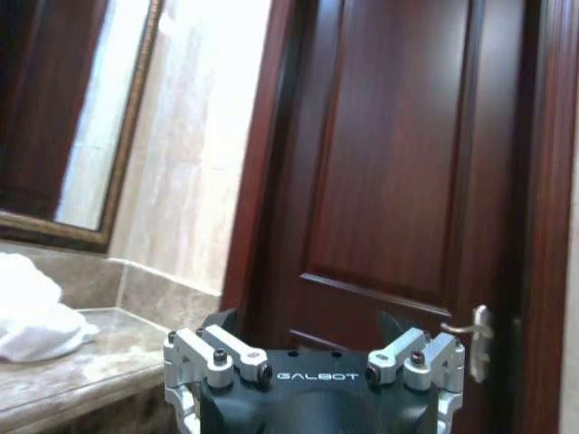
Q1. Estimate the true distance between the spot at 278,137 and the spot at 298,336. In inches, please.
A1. 17.6 in

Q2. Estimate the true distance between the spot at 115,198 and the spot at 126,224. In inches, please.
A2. 4.0 in

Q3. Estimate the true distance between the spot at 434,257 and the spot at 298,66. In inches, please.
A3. 24.2 in

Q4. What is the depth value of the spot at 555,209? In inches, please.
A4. 25.4 in

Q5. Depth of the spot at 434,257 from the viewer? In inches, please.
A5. 31.3 in

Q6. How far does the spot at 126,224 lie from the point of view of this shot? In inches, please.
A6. 36.6 in

